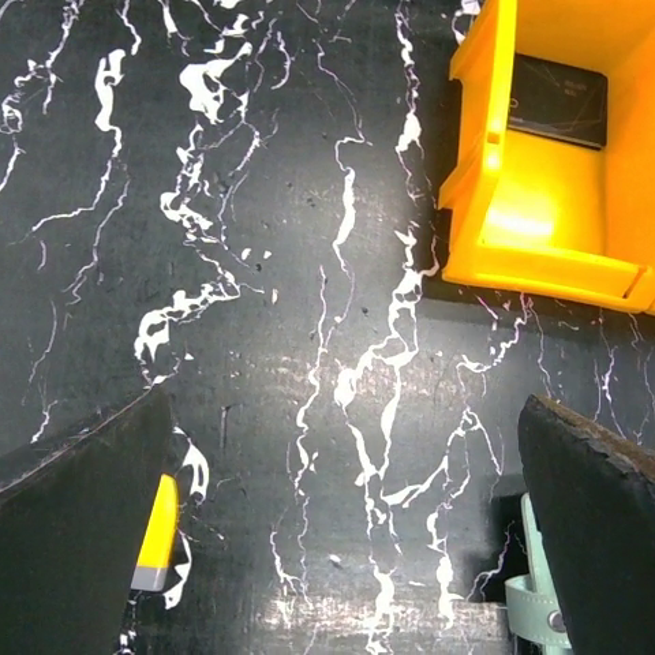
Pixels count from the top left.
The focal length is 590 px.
| remaining stroke from the jaw tips to the black credit card at (558, 92) (centimeters) | 28.0 |
| the black credit card at (558, 92) sideways correction (centimeters) | right 13.7 |
